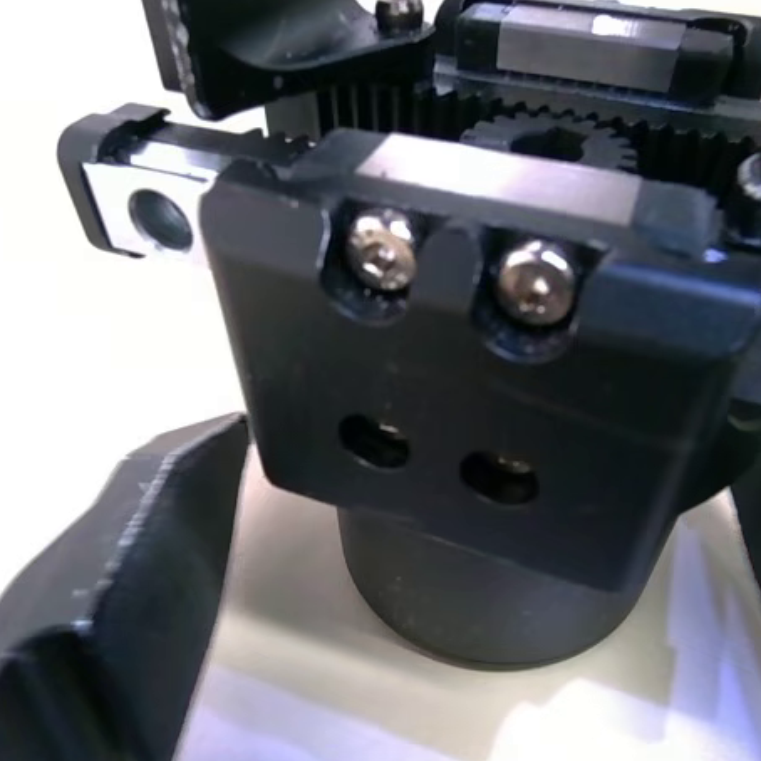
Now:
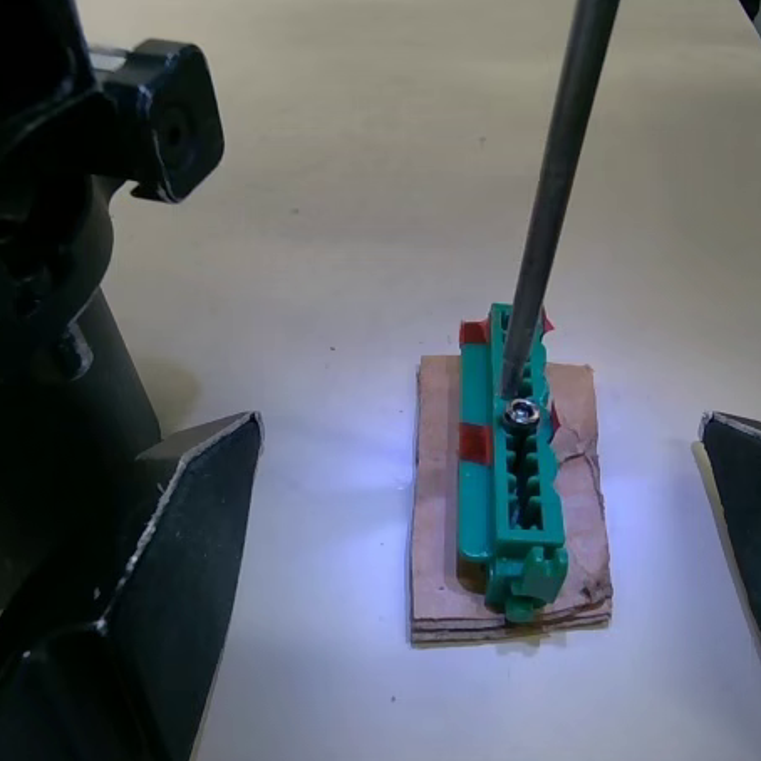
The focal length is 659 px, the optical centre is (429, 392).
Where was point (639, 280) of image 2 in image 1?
out of view
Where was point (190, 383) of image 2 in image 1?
hidden
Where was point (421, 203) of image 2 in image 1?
out of view
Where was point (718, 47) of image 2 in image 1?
out of view
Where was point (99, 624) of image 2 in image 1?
on the gripper
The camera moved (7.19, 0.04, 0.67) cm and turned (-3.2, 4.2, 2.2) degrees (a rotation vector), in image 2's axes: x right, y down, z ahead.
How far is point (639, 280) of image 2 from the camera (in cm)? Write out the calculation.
In image 1: out of view, so can't triangulate
Estimated depth ≈ 13.0 cm
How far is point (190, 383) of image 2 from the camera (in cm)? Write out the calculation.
In image 1: hidden, so can't triangulate
Estimated depth ≈ 11.2 cm
